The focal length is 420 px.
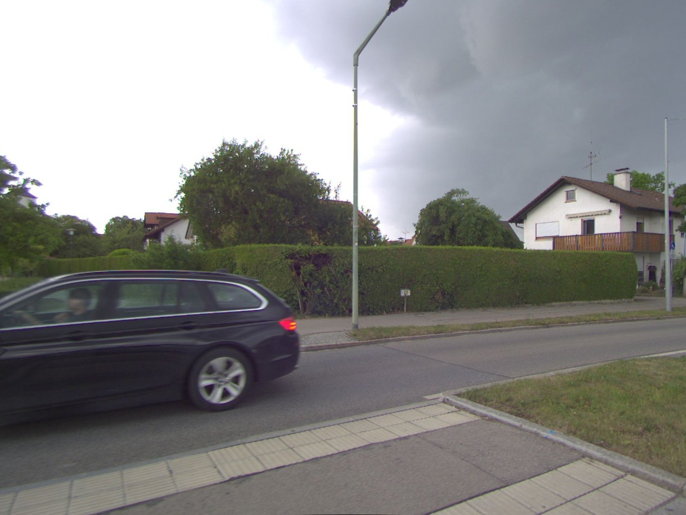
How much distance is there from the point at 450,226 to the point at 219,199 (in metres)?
13.8

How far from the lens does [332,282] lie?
39.8 ft

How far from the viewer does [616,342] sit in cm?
822

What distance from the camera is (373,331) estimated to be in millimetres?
9064

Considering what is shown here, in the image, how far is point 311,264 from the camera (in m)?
12.0

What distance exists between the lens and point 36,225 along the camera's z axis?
46.7ft

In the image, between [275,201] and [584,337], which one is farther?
[275,201]

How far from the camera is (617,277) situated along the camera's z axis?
19193 millimetres

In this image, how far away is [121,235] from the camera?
191ft

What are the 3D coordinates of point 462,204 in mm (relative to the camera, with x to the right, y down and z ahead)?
(6425, -2729, 22517)

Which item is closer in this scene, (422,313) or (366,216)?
(422,313)

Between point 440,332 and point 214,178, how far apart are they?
11541 mm

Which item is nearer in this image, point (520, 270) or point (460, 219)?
point (520, 270)

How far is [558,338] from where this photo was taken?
29.2ft

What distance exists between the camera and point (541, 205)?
35.1 m

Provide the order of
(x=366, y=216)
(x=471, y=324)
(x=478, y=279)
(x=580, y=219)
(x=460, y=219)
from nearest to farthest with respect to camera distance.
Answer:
(x=471, y=324)
(x=478, y=279)
(x=366, y=216)
(x=460, y=219)
(x=580, y=219)

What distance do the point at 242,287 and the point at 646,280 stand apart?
2912 cm

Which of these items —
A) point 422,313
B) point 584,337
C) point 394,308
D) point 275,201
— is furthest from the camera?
point 275,201

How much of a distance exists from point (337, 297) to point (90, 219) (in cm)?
4436

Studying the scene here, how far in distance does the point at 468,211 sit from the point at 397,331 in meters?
14.3

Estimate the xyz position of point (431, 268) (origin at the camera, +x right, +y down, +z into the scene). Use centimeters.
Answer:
(284, 33, 1347)

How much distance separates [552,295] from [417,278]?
7395 millimetres

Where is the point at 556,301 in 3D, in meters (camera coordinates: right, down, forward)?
(8.63, 1.70, 16.89)
